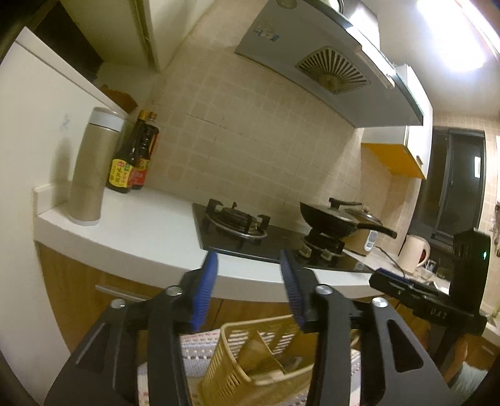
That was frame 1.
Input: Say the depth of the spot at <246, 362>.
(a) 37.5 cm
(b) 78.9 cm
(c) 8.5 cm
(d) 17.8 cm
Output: d
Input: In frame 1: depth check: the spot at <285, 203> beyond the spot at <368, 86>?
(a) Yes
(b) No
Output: a
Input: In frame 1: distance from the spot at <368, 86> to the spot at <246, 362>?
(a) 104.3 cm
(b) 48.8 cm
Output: a
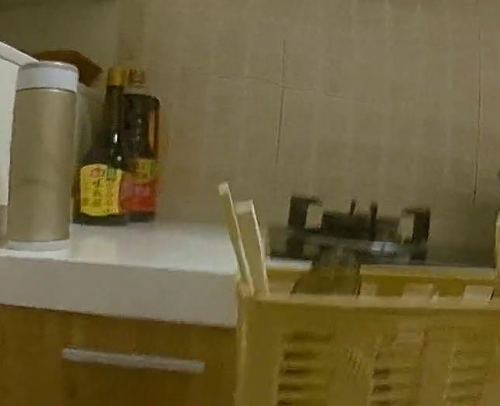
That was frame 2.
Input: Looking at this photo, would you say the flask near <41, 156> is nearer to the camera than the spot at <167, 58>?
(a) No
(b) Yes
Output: b
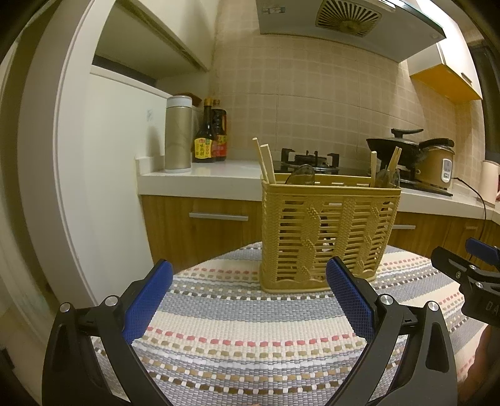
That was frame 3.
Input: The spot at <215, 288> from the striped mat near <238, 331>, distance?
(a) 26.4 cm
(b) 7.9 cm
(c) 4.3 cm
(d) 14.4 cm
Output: b
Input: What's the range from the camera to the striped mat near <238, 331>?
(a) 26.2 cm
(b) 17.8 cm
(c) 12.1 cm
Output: b
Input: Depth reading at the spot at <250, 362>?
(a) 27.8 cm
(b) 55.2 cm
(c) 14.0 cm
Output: c
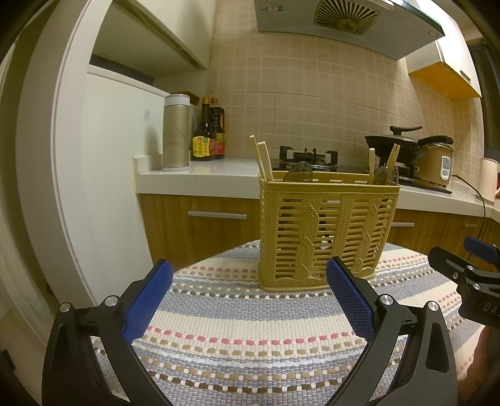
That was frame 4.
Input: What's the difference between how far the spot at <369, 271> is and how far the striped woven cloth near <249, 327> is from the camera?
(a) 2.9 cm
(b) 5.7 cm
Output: b
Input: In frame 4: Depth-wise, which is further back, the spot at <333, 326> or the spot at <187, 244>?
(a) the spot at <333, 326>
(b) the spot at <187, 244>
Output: b
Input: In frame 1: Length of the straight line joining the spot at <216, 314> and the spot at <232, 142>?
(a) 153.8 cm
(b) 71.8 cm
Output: b
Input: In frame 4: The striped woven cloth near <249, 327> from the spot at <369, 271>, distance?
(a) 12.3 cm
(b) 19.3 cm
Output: b
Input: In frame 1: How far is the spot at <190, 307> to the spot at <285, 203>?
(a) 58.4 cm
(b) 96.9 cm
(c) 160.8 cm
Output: b
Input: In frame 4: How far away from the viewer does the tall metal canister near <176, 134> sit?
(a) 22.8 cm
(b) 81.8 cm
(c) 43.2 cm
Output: c
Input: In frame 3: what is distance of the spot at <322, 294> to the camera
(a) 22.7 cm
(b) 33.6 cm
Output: a
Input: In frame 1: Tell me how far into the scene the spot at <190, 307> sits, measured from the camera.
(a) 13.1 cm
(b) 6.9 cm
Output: b
